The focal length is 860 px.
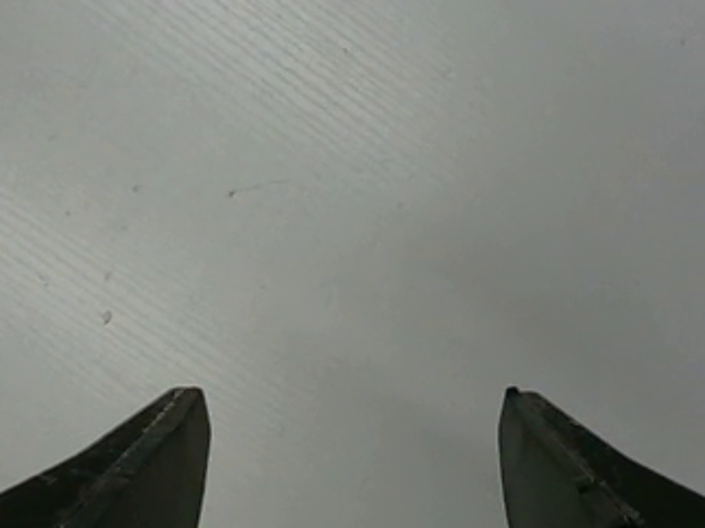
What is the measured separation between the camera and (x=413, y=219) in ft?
1.044

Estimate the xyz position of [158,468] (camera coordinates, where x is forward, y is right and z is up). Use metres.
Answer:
(0.116, -0.026, -0.028)

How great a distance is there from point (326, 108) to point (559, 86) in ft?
0.278

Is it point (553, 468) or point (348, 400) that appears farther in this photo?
point (348, 400)

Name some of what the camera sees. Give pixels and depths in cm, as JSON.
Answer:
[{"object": "white table", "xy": [315, 31], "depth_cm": 31.4}]

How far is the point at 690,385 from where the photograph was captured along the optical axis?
31.9 cm

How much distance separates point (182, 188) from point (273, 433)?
99 millimetres

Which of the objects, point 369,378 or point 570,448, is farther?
point 369,378

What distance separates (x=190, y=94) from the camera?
31.8cm

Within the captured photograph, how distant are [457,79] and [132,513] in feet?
0.789

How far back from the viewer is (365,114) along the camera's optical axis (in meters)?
0.316

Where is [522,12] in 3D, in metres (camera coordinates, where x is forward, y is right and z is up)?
(0.310, 0.061, 0.090)

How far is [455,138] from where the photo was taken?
31.5 centimetres

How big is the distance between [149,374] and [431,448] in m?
0.111

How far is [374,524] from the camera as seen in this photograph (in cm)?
32.9

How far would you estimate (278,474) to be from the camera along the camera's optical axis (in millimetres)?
329

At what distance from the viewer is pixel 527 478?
124 mm
